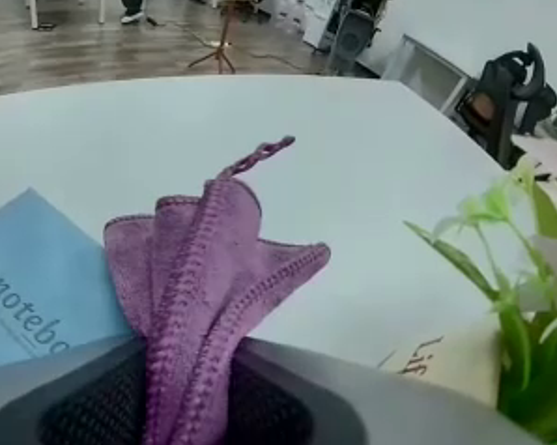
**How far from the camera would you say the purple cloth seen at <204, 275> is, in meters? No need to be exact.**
around 0.10 meters

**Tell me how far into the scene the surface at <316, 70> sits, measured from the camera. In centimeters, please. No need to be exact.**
around 320 centimeters

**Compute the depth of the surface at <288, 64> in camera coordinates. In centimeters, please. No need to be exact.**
around 299 centimeters

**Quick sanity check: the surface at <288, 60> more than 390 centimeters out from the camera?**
nope

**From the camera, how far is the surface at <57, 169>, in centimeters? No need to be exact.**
around 15 centimeters

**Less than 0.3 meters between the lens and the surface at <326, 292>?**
yep

